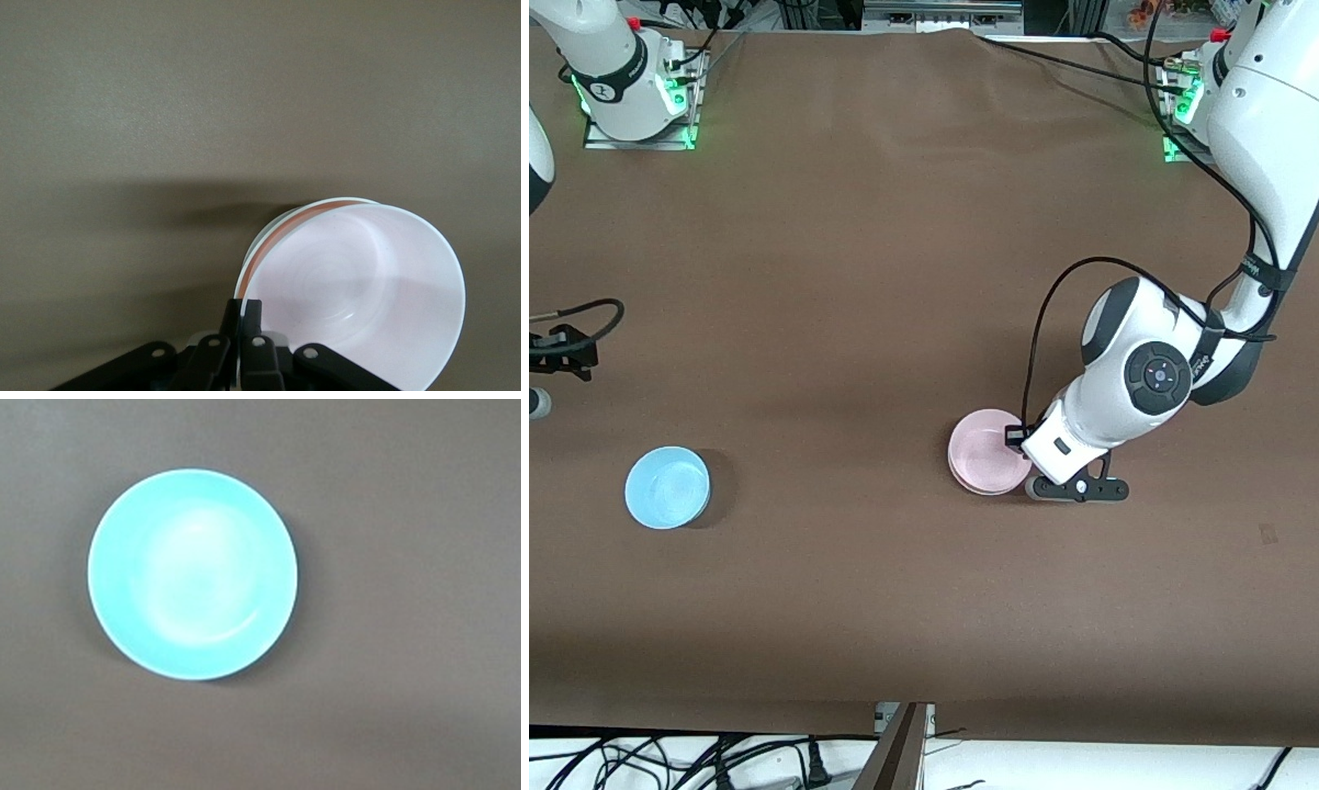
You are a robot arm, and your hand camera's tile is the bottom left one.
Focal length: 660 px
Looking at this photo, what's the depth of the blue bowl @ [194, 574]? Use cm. 40.9
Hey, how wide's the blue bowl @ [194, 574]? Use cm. 12.2
